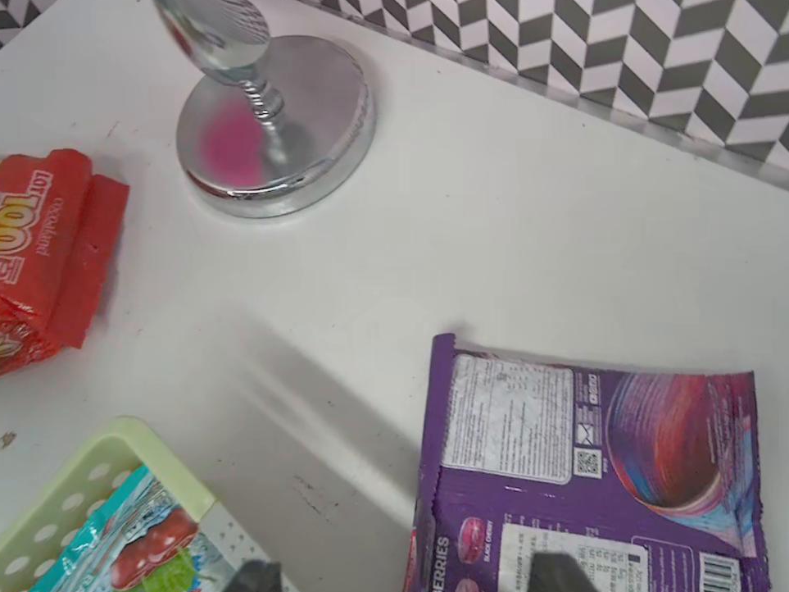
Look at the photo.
The separation between the fingertips and the purple candy bag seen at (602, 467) measures 215 millimeters.
